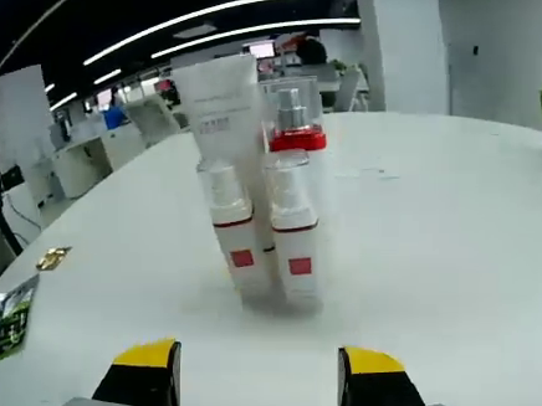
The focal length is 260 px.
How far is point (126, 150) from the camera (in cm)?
236.8
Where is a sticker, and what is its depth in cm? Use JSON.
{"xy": [241, 257], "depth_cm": 18.4}
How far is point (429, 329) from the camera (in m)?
0.156
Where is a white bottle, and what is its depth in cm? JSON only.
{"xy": [230, 204], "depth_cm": 17.0}
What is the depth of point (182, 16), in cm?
338.7
